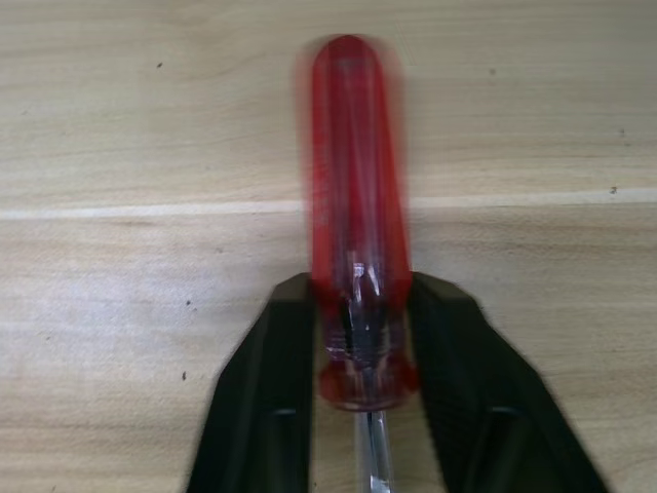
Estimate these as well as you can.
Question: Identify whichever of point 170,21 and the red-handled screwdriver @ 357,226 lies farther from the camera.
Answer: point 170,21

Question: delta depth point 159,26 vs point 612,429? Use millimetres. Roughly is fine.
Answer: approximately 20 mm

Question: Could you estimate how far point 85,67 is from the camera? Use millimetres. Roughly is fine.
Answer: approximately 119 mm

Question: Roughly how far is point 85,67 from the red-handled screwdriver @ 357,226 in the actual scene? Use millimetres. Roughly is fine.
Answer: approximately 96 mm

